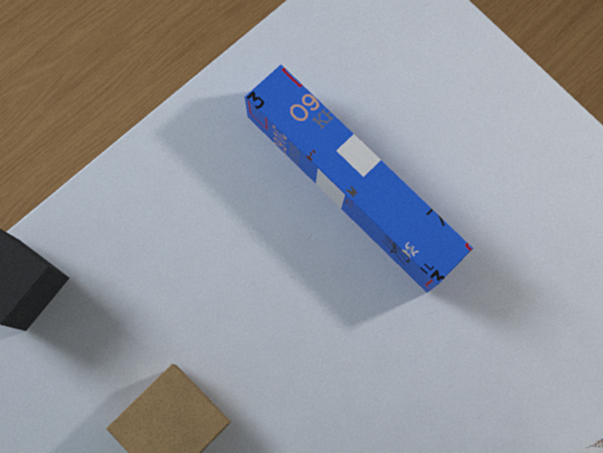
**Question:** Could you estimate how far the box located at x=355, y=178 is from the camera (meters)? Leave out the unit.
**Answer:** 0.540

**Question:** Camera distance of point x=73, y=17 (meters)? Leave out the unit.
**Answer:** 1.460

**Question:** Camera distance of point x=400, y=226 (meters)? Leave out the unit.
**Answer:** 0.532

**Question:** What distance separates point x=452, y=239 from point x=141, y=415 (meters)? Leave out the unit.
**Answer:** 0.258

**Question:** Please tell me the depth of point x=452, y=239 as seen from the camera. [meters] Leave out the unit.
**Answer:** 0.530

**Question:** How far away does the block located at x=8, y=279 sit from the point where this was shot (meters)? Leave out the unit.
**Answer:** 0.510

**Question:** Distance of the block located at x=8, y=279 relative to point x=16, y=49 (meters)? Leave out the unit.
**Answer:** 1.072

